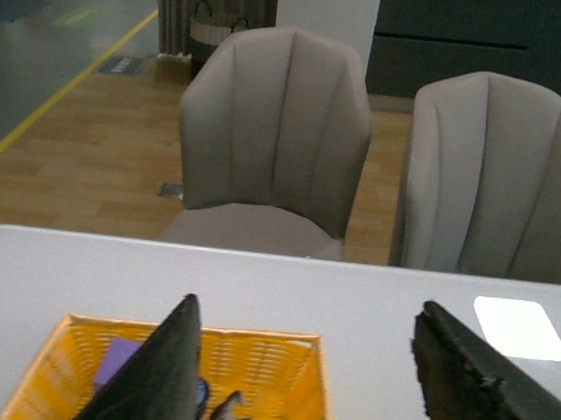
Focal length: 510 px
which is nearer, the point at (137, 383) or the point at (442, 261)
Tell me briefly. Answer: Going with the point at (137, 383).
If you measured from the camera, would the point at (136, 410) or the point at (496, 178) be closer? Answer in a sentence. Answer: The point at (136, 410) is closer to the camera.
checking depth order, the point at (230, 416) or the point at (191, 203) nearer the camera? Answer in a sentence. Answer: The point at (230, 416) is in front.
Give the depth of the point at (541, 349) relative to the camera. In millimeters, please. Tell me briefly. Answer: Roughly 662 millimeters from the viewpoint.
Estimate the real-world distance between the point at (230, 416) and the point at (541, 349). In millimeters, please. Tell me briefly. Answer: Looks like 425 millimeters.
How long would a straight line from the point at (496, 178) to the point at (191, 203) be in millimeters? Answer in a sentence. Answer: The distance is about 698 millimeters.
